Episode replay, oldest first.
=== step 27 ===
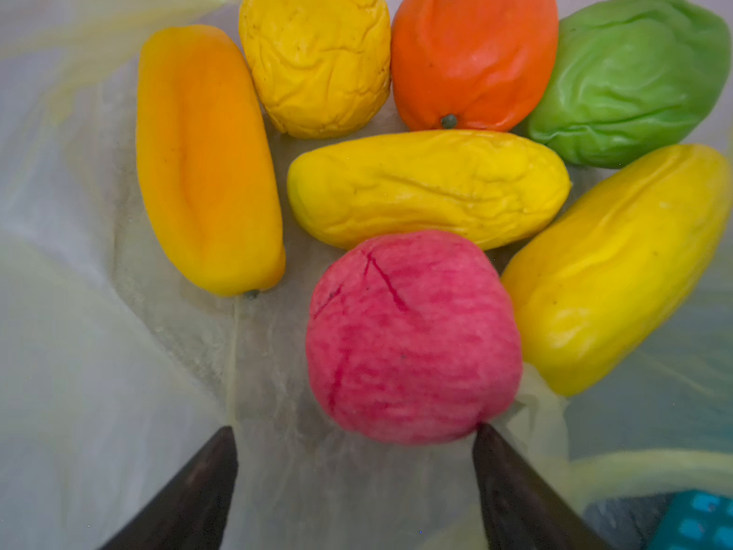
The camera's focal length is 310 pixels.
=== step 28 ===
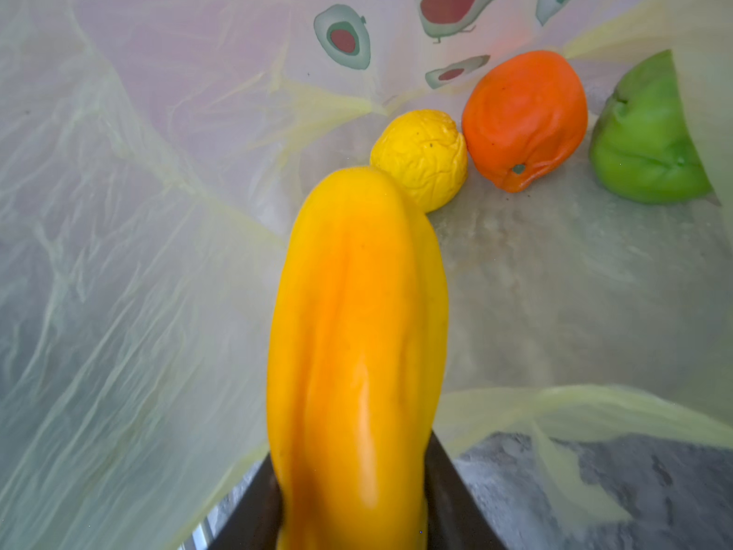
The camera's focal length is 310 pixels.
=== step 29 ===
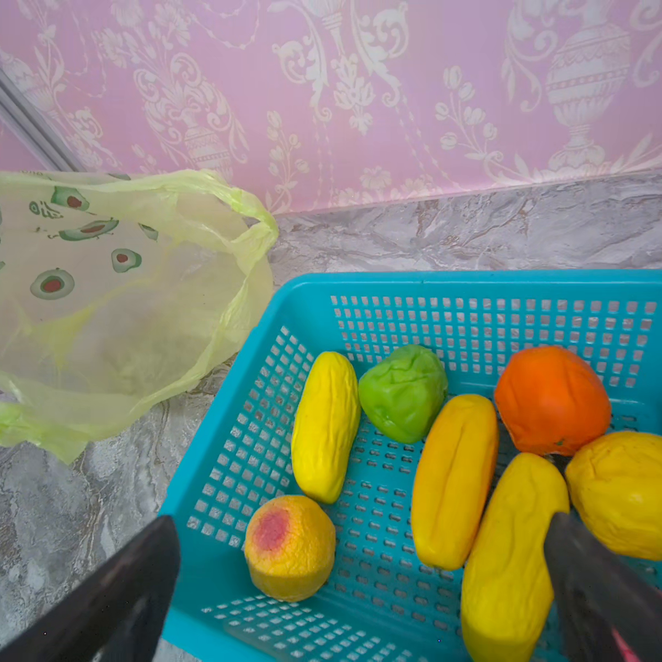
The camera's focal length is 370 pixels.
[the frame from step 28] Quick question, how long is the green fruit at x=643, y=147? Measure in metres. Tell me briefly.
It measures roughly 0.07 m.

